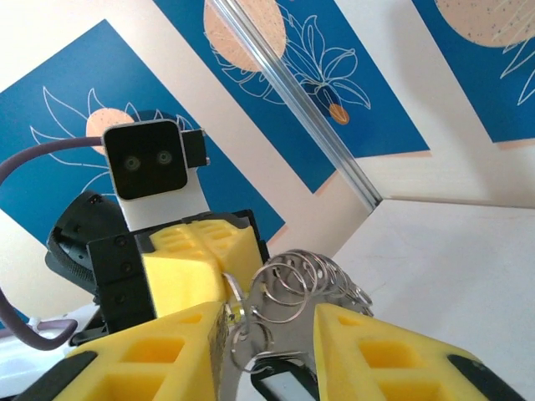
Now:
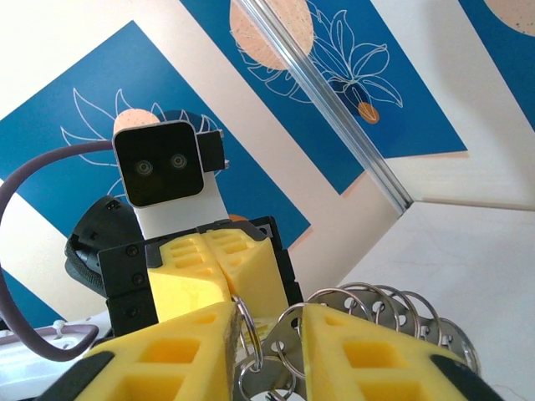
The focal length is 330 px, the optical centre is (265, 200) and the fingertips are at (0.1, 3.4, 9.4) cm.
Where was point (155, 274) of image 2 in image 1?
[150, 258]
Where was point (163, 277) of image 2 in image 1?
[158, 260]
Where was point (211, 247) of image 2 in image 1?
[199, 235]
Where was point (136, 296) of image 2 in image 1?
[125, 283]
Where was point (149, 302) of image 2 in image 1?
[137, 288]
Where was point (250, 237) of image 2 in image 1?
[233, 226]
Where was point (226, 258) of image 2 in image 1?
[214, 243]
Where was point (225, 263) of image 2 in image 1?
[213, 247]
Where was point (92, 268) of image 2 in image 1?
[75, 260]
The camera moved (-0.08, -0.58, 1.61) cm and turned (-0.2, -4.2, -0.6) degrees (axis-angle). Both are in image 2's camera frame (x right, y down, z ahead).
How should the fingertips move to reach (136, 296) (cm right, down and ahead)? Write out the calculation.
Same point in image 1: (125, 283)
Lens distortion: small
Corrected for the turn = (125, 283) rotated by (0.2, 4.2, 0.6) degrees = (152, 278)
Parallax in y = 278 - 296 = -18 px
Pixels from centre = 278 - 200 = 78 px
Depth = (focal length × move down - pixels from centre × move ahead) / parallax = (330 × (-0.58) - 78 × 1.61) / (-18) = (-191.4 - 125.58) / (-18) = -316.98 / (-18) = 17.6 cm
Right of the camera = (x - centre x) × depth / focal length = (136 - 265) × 17.6 / 330 = -6.9 cm
Down from the camera = (y - centre y) × depth / focal length = (296 - 200) × 17.6 / 330 = 5.1 cm
Offset = (right, down, depth) - fingertips = (-6.9, 5.1, 17.6) - (0.1, 3.4, 9.4) = (-7.0, 1.7, 8.2) cm
Between the fingers? no
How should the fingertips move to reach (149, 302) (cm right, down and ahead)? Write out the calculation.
Same point in image 1: (137, 288)
Lens distortion: small
Corrected for the turn = (137, 288) rotated by (0.2, 4.2, 0.6) degrees = (163, 283)
Parallax in y = 283 - 302 = -19 px
Pixels from centre = 283 - 200 = 83 px
Depth = (focal length × move down - pixels from centre × move ahead) / parallax = (330 × (-0.58) - 83 × 1.61) / (-19) = (-191.4 - 133.63) / (-19) = -325.03 / (-19) = 17.1 cm
Right of the camera = (x - centre x) × depth / focal length = (149 - 265) × 17.1 / 330 = -6.0 cm
Down from the camera = (y - centre y) × depth / focal length = (302 - 200) × 17.1 / 330 = 5.3 cm
Offset = (right, down, depth) - fingertips = (-6.0, 5.3, 17.1) - (0.1, 3.4, 9.4) = (-6.1, 1.9, 7.7) cm
Between the fingers? no
